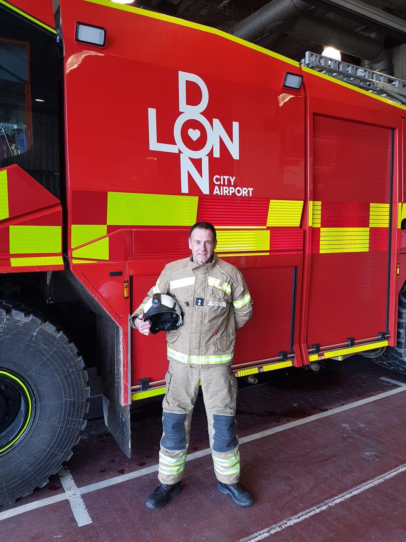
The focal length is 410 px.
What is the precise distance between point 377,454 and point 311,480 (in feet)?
2.23

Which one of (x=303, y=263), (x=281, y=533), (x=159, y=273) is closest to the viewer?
(x=281, y=533)

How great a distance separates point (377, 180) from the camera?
12.9 feet

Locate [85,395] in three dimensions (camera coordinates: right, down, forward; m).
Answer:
(-0.75, 0.80, 2.65)

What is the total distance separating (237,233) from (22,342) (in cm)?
161

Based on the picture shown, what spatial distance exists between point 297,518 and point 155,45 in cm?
300

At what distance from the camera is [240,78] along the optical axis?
117 inches

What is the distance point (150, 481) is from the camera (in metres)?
2.75

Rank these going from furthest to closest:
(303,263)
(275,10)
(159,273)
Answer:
(275,10)
(303,263)
(159,273)

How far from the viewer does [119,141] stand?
99.6 inches

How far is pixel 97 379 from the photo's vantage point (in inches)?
178

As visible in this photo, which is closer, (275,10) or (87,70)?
(87,70)

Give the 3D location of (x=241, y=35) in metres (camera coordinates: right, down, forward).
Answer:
(0.70, -4.25, 7.51)

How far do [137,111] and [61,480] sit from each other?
244cm

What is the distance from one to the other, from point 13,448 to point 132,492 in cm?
78

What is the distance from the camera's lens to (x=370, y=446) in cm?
324

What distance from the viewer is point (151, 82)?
262 cm

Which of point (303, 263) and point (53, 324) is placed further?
point (303, 263)

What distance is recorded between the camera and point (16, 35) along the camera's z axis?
2242 mm

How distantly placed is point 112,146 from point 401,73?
9.67 m

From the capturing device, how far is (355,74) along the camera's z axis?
3.85 meters

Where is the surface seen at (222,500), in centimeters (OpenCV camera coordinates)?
(12, 141, 255)
